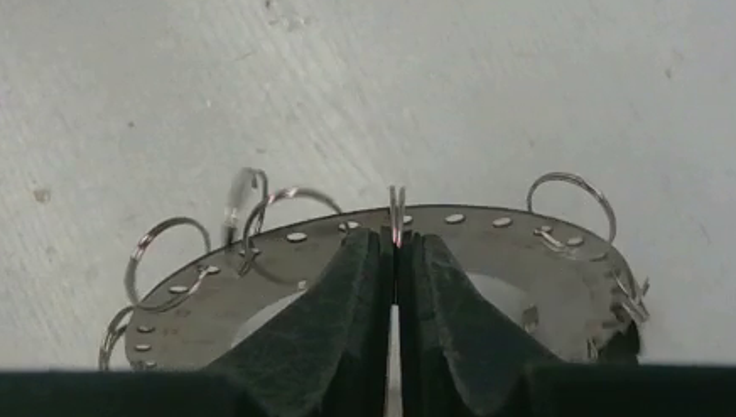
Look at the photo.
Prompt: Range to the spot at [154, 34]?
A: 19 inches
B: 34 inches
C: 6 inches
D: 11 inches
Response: D: 11 inches

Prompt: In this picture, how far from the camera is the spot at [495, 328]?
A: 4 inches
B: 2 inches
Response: A: 4 inches

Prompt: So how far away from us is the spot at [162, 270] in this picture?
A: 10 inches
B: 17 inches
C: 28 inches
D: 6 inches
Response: A: 10 inches

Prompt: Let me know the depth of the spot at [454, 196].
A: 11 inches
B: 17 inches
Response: A: 11 inches

